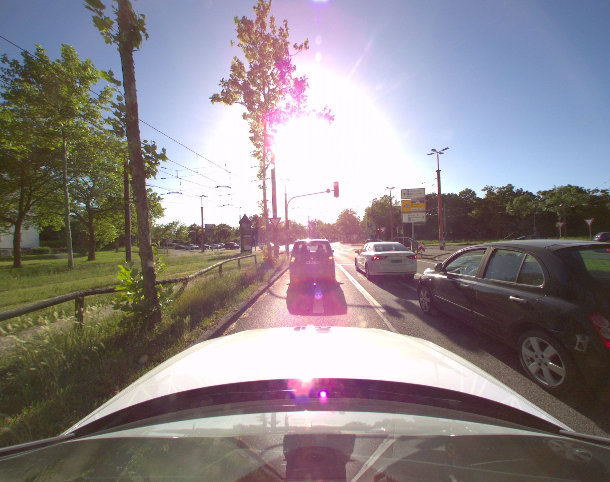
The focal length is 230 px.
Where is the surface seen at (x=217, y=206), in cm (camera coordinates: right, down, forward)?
(-919, -328, 2281)

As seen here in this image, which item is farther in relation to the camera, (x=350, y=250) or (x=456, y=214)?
(x=456, y=214)

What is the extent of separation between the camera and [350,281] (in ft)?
27.5

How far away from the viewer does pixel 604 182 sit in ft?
102

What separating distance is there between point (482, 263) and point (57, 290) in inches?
450

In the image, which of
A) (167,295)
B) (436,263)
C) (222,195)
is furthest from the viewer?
(222,195)

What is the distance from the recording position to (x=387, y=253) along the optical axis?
8.17 metres

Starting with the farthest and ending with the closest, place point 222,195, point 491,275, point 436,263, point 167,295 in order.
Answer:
point 222,195, point 436,263, point 167,295, point 491,275

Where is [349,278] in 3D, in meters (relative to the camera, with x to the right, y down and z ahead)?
(1.61, 1.54, 9.26)

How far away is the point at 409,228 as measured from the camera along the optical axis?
223 feet

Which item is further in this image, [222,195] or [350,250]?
[350,250]

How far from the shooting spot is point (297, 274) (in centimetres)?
812

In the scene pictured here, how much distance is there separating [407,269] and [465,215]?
62.3 meters

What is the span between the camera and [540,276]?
2.48 m

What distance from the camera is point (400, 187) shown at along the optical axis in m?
22.1

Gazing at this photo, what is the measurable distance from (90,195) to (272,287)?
93.1 feet

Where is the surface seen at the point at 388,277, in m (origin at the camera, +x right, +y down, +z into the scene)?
(3.06, 1.45, 8.83)

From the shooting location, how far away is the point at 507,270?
3212 millimetres

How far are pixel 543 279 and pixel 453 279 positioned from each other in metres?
1.47

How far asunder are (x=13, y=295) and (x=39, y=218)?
32793 mm

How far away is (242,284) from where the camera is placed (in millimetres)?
7084

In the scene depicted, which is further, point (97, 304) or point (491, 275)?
point (97, 304)

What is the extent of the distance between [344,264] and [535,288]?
11822 millimetres
